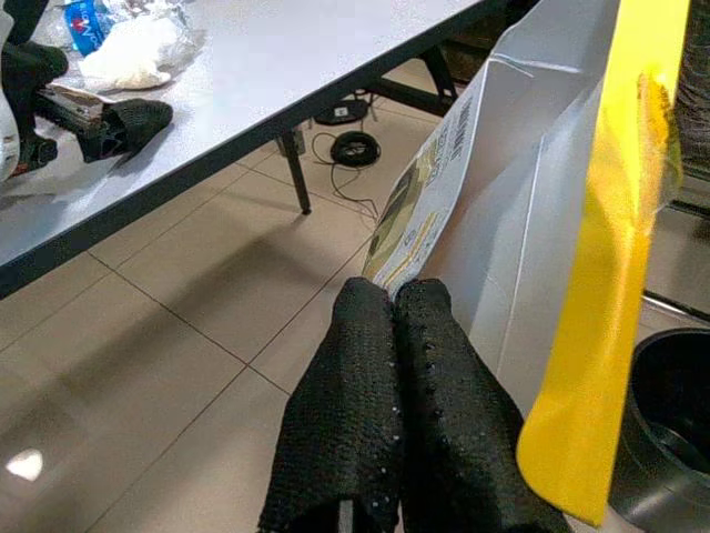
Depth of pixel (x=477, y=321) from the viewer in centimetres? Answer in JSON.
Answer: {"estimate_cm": 11.3}
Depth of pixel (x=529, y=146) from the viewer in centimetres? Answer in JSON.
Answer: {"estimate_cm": 12.1}
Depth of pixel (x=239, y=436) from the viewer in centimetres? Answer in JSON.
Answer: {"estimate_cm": 86.9}
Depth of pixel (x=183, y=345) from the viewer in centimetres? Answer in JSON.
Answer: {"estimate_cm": 101.4}
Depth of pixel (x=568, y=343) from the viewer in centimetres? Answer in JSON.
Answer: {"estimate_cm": 6.2}
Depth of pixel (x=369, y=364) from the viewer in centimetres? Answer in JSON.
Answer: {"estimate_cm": 6.4}
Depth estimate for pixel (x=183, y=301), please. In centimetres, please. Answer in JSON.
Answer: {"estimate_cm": 110.6}
